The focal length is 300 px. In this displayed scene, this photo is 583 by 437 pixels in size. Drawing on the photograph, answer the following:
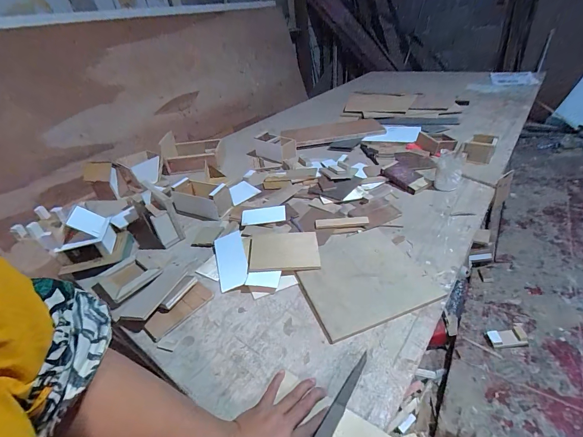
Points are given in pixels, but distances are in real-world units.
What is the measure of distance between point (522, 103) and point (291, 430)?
5.261ft

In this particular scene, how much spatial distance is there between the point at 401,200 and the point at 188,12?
1502 mm

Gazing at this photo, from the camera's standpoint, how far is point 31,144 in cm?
114.2

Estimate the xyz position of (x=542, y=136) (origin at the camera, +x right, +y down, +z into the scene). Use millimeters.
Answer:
(1870, -610, 2225)

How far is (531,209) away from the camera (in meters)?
1.612

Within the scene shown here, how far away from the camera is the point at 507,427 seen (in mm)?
865

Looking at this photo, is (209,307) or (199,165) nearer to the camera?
(209,307)

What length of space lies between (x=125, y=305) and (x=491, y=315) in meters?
1.252

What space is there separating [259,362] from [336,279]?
0.225 metres

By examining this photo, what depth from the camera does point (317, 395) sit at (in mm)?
436

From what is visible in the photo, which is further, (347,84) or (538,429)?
(347,84)

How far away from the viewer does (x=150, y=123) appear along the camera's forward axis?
4.969ft

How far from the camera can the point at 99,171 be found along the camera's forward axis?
0.978 metres

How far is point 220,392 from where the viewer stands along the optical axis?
1.546 ft

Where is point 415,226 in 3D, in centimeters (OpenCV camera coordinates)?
(30.8, 1.9, 74.4)

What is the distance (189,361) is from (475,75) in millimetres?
1944

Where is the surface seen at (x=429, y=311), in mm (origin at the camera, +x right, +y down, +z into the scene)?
(255, 172, 550)

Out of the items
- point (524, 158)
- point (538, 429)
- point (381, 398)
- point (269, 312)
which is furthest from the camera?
point (524, 158)

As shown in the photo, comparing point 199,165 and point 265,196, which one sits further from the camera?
point 199,165

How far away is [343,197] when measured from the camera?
86.4cm

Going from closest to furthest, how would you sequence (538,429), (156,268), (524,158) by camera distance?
(156,268) < (538,429) < (524,158)

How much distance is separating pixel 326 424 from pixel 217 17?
1.972 meters

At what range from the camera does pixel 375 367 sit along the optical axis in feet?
1.579
